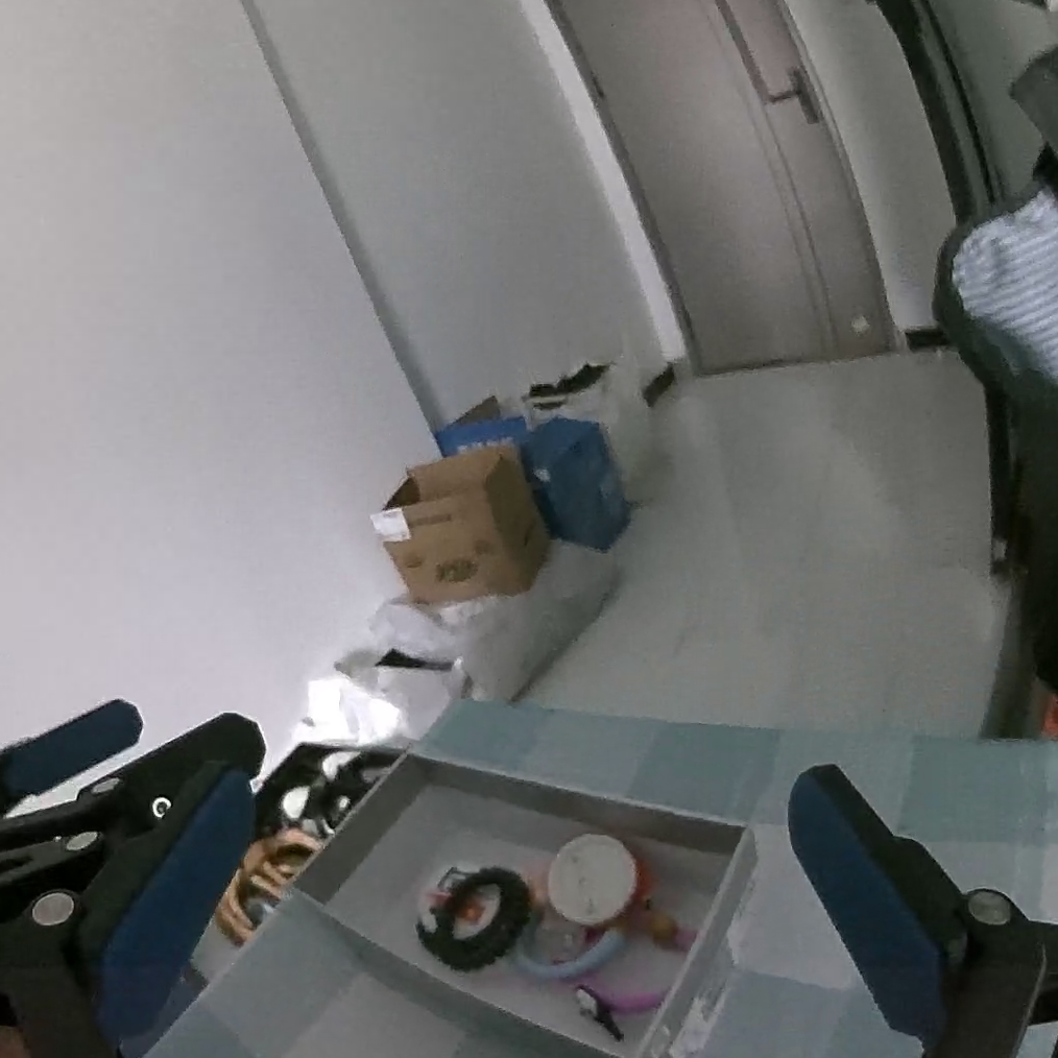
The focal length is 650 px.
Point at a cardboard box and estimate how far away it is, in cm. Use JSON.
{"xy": [463, 532], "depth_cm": 114.5}
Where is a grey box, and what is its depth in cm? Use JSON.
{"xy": [434, 815], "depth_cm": 32.6}
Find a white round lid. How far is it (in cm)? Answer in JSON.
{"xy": [591, 876], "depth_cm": 24.8}
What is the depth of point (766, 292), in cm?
212.7
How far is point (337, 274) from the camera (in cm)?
117.9
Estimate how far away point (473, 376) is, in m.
1.54
